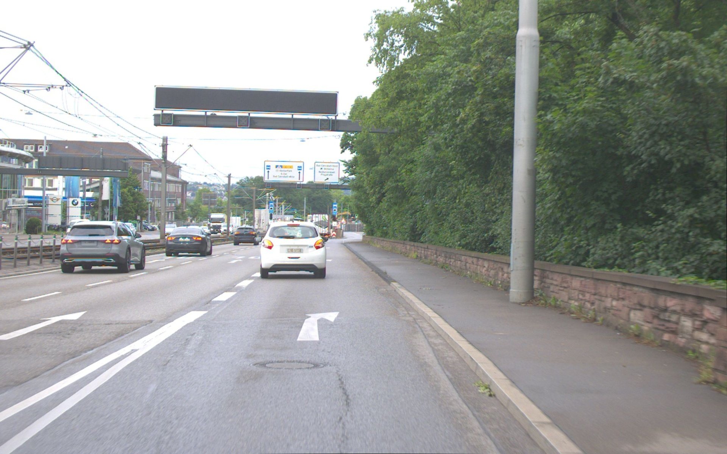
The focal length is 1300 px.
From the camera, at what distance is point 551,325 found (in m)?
16.9

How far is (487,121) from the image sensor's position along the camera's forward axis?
2689cm

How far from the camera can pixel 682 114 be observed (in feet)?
60.6

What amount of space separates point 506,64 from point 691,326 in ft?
40.0

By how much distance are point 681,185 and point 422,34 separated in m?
23.3

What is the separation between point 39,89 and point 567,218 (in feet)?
83.5

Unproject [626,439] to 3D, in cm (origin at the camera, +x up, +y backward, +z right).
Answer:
(-136, -819, 167)

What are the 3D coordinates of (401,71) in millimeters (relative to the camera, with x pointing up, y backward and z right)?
(4926, -42502, 1313)

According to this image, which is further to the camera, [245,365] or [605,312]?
[605,312]

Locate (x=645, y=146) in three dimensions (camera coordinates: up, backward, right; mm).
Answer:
(1117, -19086, 4179)

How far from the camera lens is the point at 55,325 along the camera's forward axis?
16.7 meters

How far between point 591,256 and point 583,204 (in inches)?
33.9

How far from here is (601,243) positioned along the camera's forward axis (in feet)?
67.2

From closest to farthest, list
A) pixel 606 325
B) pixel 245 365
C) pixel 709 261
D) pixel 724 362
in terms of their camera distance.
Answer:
pixel 724 362 < pixel 245 365 < pixel 606 325 < pixel 709 261

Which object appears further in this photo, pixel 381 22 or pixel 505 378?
pixel 381 22

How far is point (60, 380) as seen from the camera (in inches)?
441

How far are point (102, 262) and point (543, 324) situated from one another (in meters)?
21.8

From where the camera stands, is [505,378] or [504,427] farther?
[505,378]

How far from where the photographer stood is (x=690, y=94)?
1698 cm

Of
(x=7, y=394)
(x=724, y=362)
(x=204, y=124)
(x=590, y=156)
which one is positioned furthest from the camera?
(x=204, y=124)

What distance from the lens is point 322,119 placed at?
54.2 metres

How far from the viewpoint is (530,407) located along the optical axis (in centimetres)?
947

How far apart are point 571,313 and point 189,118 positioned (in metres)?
37.4
